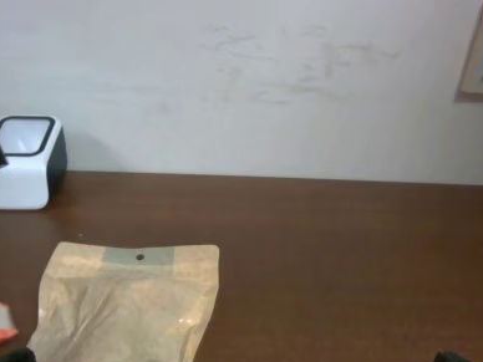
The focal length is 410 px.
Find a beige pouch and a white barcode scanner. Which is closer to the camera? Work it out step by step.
Beige pouch: at (126, 297), depth ≈ 32.9 cm
White barcode scanner: at (15, 188), depth ≈ 49.4 cm
Depths: 32.9 < 49.4
Closer: beige pouch
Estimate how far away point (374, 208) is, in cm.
55.0
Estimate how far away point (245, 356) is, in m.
0.32
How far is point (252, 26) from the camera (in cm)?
53.6
